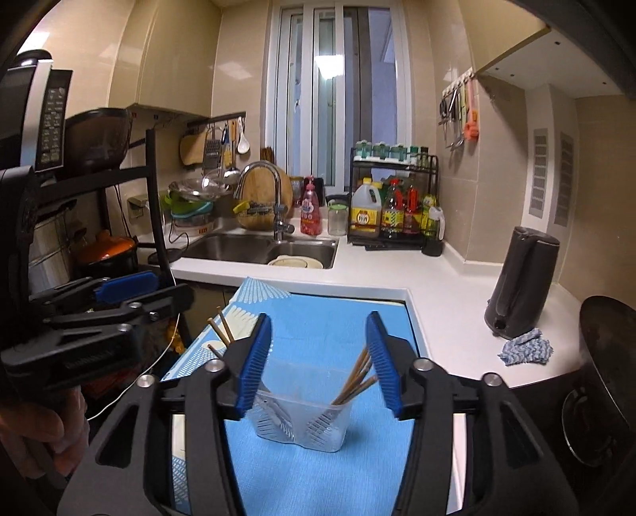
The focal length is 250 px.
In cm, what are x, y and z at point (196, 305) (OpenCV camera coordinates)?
(-45.9, 17.2, 83.9)

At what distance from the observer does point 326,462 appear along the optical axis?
0.270 m

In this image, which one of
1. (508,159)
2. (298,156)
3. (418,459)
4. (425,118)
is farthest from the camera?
(298,156)

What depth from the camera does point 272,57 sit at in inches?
40.16

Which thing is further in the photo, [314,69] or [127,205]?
[314,69]

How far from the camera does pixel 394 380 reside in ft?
0.253

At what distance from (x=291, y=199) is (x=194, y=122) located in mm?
783

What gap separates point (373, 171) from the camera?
1082 mm

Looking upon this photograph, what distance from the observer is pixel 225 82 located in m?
1.030

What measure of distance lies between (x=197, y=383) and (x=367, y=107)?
136.2 centimetres

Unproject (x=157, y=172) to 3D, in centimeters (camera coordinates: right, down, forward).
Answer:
(-85.3, -46.7, 103.8)

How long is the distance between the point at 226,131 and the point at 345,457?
1.419 metres

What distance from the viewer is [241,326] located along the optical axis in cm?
57.1

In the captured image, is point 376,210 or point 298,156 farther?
point 298,156

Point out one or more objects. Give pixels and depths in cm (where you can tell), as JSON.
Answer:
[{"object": "black wok", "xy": [604, 357]}, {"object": "sink", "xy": [254, 246], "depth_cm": 113.8}, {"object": "holder", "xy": [302, 425], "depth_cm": 26.6}, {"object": "orange pot", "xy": [107, 250], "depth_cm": 54.4}, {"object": "white L-shaped counter", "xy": [445, 286], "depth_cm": 69.0}, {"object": "condiment rack", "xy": [393, 206], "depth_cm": 100.1}]

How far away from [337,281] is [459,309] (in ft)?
1.192

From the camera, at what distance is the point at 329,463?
0.270 meters

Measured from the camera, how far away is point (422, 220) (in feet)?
3.346
